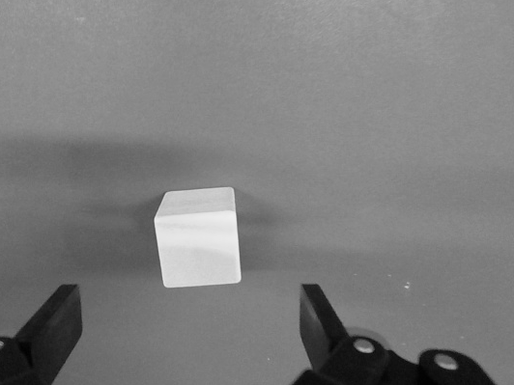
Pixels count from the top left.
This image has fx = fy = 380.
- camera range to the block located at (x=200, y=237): 22.7 centimetres
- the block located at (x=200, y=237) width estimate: 5.0 centimetres
